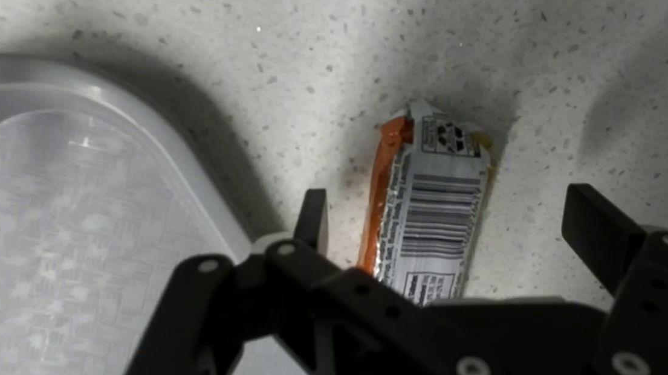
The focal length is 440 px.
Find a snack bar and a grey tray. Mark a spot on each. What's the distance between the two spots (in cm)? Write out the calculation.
Snack bar: at (431, 214), depth: about 15.6 cm
Grey tray: at (92, 214), depth: about 16.8 cm
Offset in the image plane: about 12.7 cm
Depth offset = 16.8 - 15.6 = 1.2 cm
Straight-line distance = sqrt(offset in the image plane^2 + depth offset^2) = sqrt(12.7^2 + 1.2^2) = 12.8 cm
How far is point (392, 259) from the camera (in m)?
0.162
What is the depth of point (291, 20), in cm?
15.5
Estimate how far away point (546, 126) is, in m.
0.178
